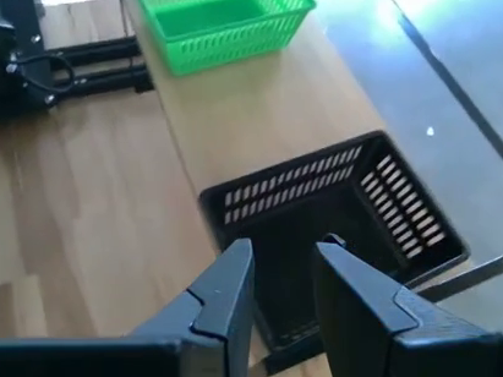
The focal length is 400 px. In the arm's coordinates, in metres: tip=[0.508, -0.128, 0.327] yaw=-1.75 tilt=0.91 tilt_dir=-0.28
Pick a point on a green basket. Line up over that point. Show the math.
Green basket: pixel (225, 12)
Spot straight below the gripper: (218, 375)
Error right in the image ≈ -0.016 m
Error up in the image ≈ 0.349 m
Image right, in the arm's axes = (cos(yaw), sin(yaw)) = (cos(-1.75), sin(-1.75)) = (-0.178, -0.984)
Image up, in the arm's axes = (-sin(yaw), cos(yaw)) = (0.984, -0.178)
Move = error right × image right + error up × image up = -0.016 × (-0.178, -0.984) + 0.349 × (0.984, -0.178) = (0.346, -0.046) m
Target = tip + move = (0.508, -0.128) + (0.346, -0.046) = (0.854, -0.174) m
Length of the move = √(0.346² + (-0.046)²) = 0.349 m
Lined up before moving (within 0.02 m)? 0.349 ≥ 0.02, so no
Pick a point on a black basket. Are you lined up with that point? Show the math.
Black basket: pixel (345, 191)
Spot straight below the gripper: (218, 375)
Error right in the image ≈ 0.096 m
Error up in the image ≈ 0.133 m
Image right, in the arm's axes = (cos(yaw), sin(yaw)) = (cos(-1.75), sin(-1.75)) = (-0.178, -0.984)
Image up, in the arm's axes = (-sin(yaw), cos(yaw)) = (0.984, -0.178)
Move = error right × image right + error up × image up = 0.096 × (-0.178, -0.984) + 0.133 × (0.984, -0.178) = (0.114, -0.118) m
Target = tip + move = (0.508, -0.128) + (0.114, -0.118) = (0.622, -0.246) m
Length of the move = √(0.114² + (-0.118)²) = 0.164 m
Lined up (within 0.02 m)? 0.164 ≥ 0.02, so no
